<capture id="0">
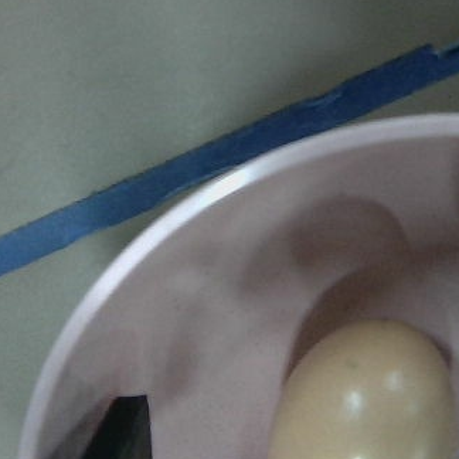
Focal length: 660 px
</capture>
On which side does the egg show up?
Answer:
right
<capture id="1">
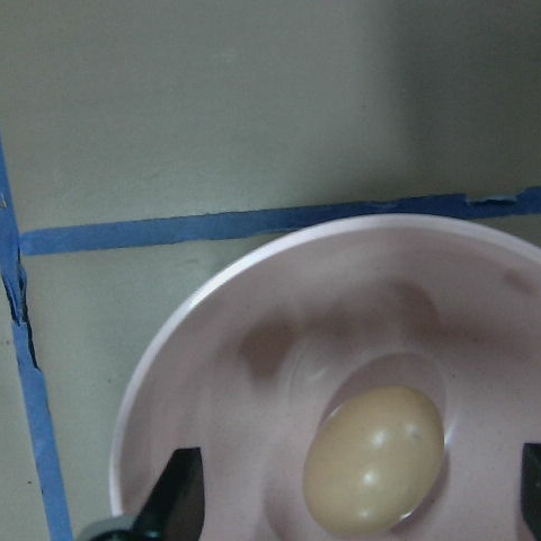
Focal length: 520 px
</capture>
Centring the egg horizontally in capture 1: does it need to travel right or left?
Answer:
left
